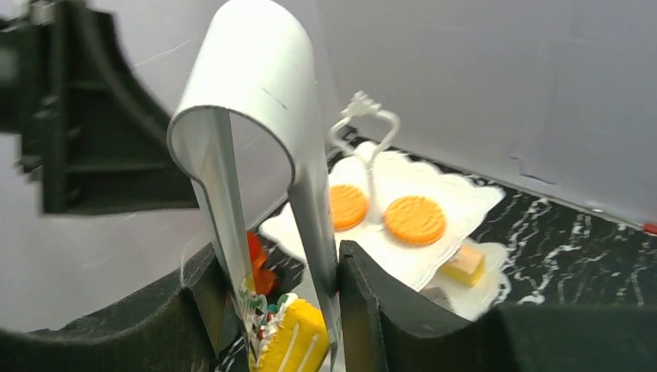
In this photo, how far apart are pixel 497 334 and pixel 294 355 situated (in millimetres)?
210

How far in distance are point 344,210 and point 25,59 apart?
24.2cm

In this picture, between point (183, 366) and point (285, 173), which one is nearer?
point (183, 366)

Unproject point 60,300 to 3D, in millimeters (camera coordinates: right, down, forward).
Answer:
(-386, 164, 561)

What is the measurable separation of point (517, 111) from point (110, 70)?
0.605 meters

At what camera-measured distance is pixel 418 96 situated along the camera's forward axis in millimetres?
746

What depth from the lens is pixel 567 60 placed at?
0.560m

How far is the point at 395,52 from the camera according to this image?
0.722 m

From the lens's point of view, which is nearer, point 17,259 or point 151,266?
point 17,259

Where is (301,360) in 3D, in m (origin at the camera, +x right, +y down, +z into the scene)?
(-0.016, 0.099, 0.229)

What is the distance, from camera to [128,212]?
21.1cm

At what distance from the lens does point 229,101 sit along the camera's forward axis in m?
0.074

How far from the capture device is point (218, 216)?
10.0 cm

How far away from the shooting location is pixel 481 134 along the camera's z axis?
70.9cm

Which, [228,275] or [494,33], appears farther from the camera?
[494,33]

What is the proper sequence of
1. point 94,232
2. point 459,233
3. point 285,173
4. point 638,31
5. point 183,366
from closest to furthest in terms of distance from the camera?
point 183,366 < point 459,233 < point 638,31 < point 94,232 < point 285,173

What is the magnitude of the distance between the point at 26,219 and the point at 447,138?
2.185ft

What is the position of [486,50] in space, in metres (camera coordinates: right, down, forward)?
(0.230, -0.198, 0.621)

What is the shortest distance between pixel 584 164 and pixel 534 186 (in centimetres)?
8.1

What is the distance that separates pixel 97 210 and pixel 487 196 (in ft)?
0.909

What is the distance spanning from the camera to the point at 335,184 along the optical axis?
0.384 meters

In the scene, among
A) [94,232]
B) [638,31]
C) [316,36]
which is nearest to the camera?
[638,31]

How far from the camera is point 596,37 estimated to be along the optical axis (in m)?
0.523
